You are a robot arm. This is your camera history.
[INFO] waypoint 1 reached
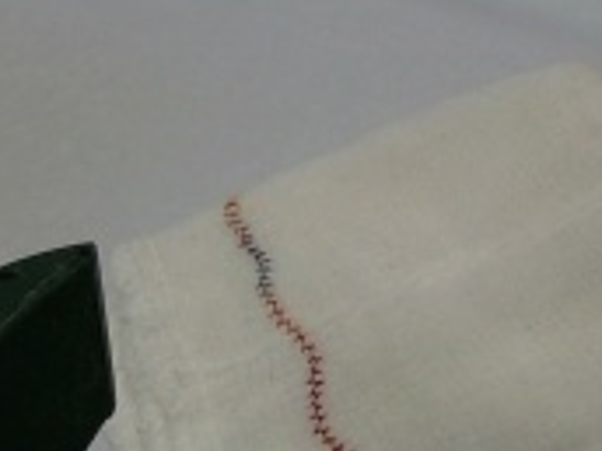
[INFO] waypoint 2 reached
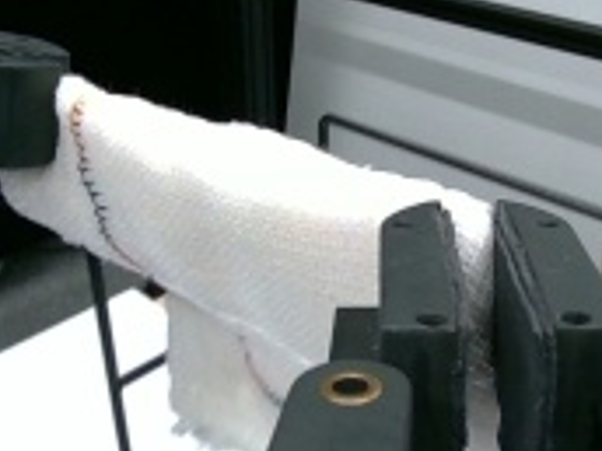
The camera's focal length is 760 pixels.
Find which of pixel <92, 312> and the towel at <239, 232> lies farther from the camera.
Pixel <92, 312>.
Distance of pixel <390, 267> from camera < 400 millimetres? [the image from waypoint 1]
Yep.
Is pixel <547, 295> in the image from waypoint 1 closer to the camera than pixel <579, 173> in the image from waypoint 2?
Yep.
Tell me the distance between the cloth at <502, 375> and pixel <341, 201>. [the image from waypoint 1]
67 millimetres.
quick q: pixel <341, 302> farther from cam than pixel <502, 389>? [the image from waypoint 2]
Yep.
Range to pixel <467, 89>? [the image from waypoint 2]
1559 millimetres.
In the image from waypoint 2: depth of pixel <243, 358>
166 millimetres.
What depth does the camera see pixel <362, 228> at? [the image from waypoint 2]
120 millimetres.
